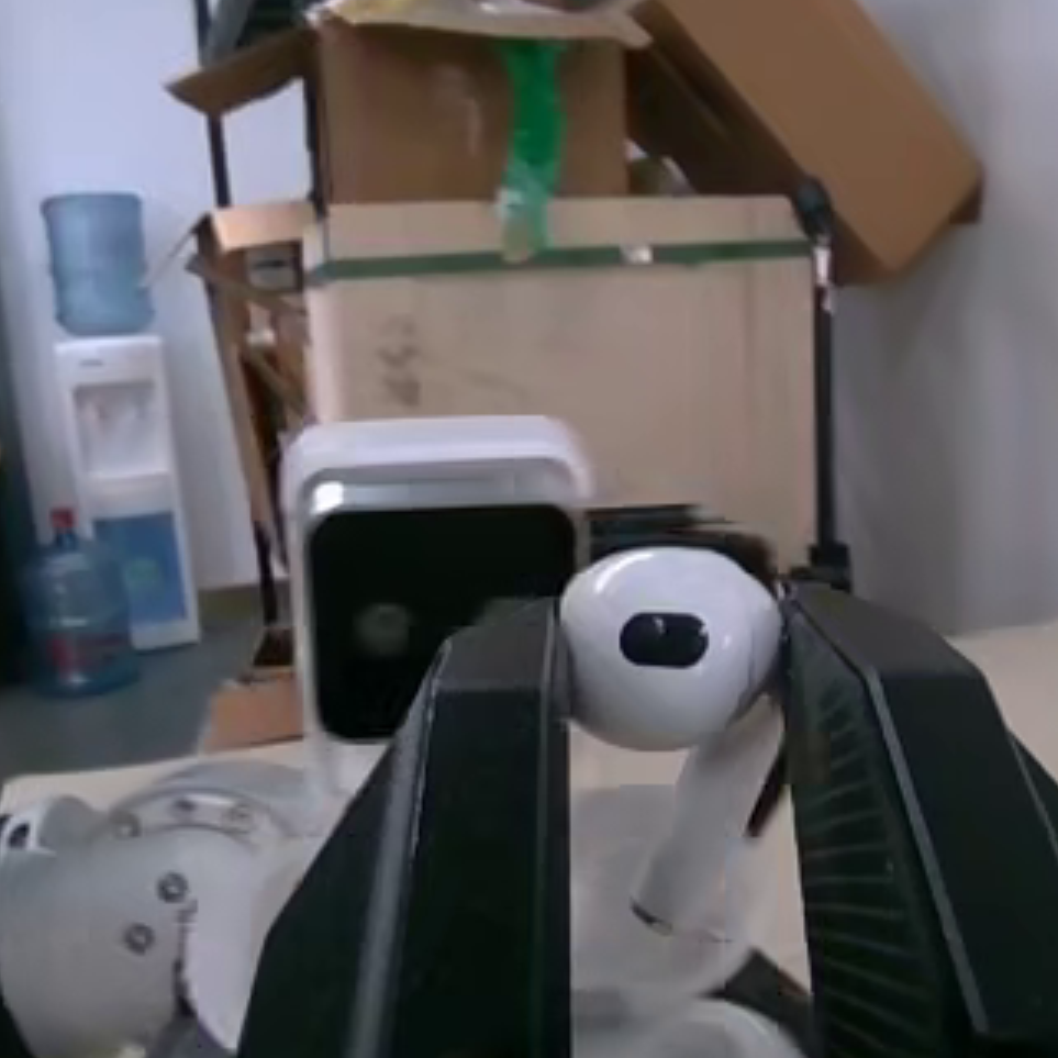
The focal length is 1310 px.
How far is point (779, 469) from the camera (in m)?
0.953
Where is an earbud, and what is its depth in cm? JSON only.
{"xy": [674, 631], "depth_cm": 10.0}
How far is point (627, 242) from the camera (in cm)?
91.6
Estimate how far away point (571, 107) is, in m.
0.915
